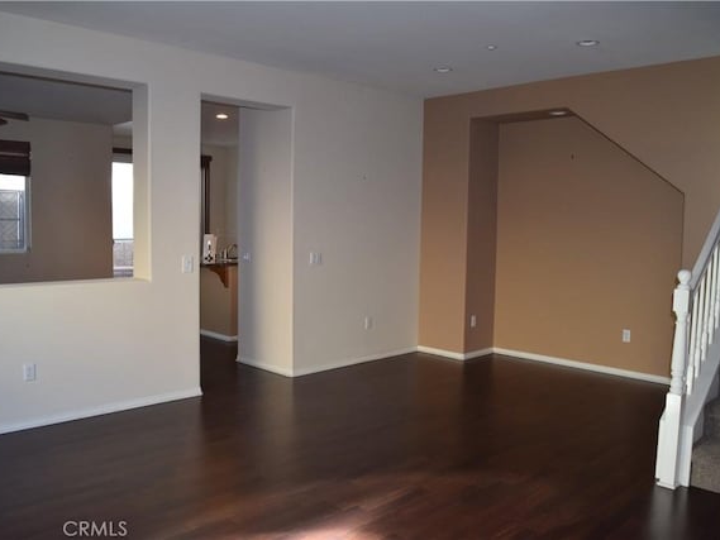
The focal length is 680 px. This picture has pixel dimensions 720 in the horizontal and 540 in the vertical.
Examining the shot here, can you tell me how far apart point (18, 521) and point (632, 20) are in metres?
4.19

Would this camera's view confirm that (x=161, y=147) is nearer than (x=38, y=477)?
No

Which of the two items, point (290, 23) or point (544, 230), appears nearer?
point (290, 23)

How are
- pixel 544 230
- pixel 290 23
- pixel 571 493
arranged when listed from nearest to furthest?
pixel 571 493, pixel 290 23, pixel 544 230

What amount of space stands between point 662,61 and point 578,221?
1.73 metres

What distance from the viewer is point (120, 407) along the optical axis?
4753 millimetres

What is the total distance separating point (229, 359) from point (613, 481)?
12.4 ft

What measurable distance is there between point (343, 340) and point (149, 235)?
7.14 feet

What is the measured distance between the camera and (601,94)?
5508 millimetres

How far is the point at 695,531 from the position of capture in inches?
123

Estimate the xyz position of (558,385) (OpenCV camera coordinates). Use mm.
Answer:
(1658, 962, 5748)

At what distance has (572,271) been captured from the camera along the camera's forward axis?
21.3 feet

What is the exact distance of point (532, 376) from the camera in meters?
6.05

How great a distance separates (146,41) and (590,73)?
3.43m

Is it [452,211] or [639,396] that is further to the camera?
[452,211]

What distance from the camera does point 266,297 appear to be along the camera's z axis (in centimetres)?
604

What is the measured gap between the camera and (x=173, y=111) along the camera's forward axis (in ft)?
16.0

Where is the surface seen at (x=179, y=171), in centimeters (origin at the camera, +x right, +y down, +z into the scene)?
(-132, -72, 495)

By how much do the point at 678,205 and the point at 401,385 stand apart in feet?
9.07

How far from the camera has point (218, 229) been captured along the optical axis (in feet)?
33.5

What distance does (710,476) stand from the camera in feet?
11.8

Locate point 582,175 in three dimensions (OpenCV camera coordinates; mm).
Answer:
(2055, -876, 6358)

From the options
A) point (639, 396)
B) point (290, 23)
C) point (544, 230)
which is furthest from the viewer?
point (544, 230)
